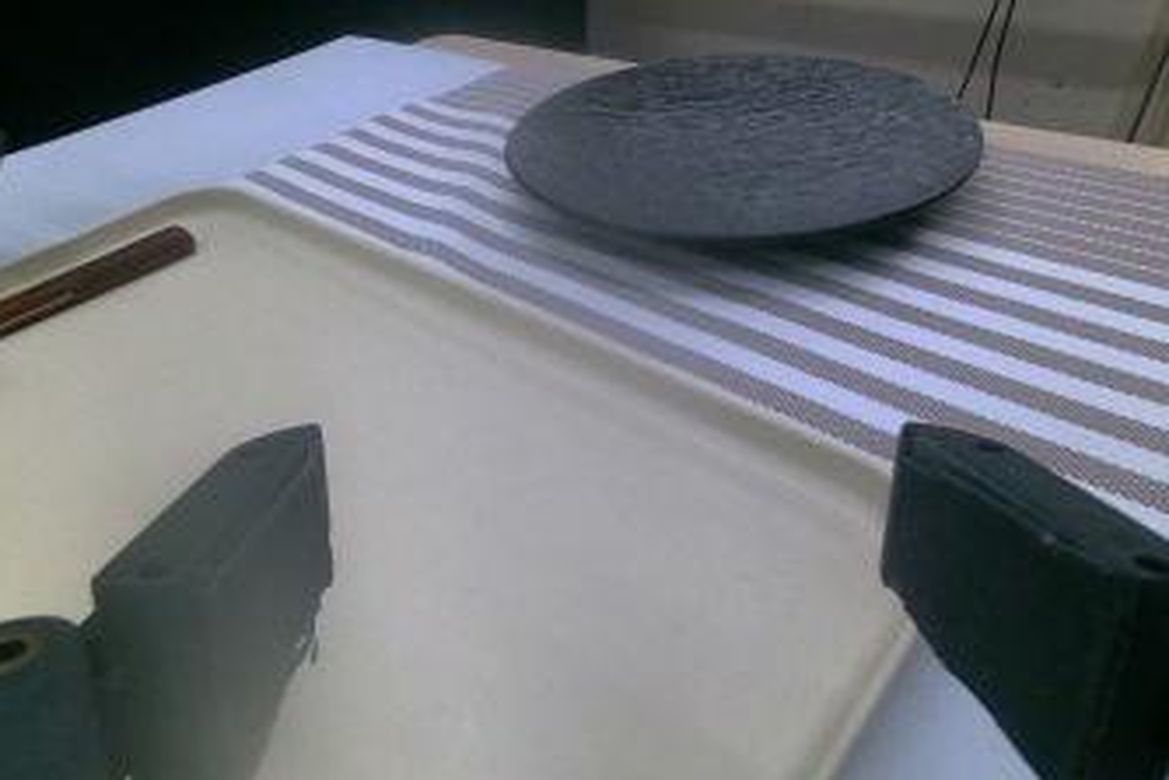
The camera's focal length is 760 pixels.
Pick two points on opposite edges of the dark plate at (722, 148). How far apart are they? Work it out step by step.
True span ≈ 20.1 cm
Edges: (509, 148), (981, 148)
Span in pixels = 981 - 509 = 472 px
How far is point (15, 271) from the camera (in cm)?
33.9
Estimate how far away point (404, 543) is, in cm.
20.3
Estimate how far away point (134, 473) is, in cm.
23.7
